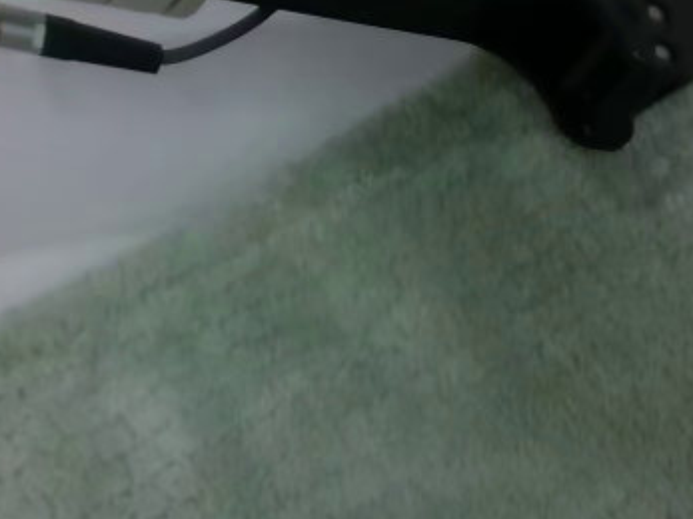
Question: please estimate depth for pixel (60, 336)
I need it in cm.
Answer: Close to 26.5 cm.

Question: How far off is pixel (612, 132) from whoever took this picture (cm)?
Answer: 26.4 cm from the camera.

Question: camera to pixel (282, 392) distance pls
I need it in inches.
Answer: Roughly 10.0 in from the viewpoint.

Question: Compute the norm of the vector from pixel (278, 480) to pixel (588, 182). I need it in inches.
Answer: Around 3.8 in.

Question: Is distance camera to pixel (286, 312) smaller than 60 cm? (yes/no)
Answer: Yes.

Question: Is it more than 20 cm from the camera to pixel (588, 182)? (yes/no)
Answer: Yes.

